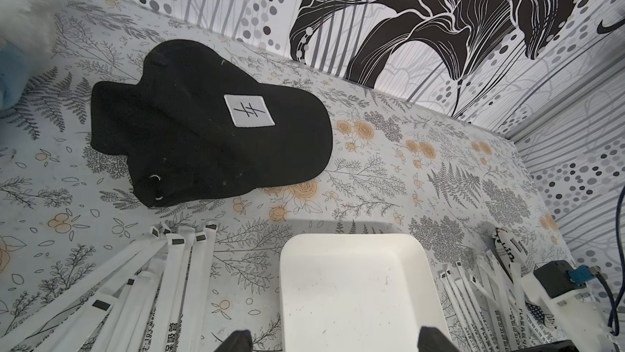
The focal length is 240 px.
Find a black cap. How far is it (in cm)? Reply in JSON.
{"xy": [205, 133], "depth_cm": 21.9}
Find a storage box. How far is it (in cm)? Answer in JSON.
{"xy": [351, 301], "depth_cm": 27.5}
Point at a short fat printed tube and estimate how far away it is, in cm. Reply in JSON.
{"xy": [509, 252], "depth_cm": 40.3}
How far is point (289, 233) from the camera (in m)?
0.29
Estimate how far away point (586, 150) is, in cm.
60.2
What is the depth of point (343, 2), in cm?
40.0
